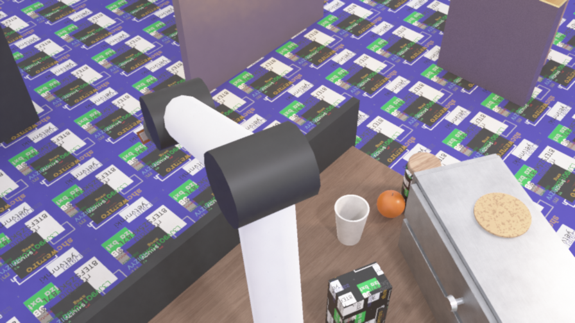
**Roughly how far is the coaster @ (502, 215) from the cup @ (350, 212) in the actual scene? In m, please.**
Roughly 0.34 meters.

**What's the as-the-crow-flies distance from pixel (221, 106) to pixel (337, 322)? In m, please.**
Roughly 1.70 meters.

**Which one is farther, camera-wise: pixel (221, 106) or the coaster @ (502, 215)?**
Pixel (221, 106).

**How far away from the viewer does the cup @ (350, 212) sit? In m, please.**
Roughly 1.31 meters.

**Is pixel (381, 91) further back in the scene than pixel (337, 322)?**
Yep.

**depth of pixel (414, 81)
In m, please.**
Roughly 2.76 meters.

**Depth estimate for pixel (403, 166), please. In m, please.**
Roughly 2.41 meters.

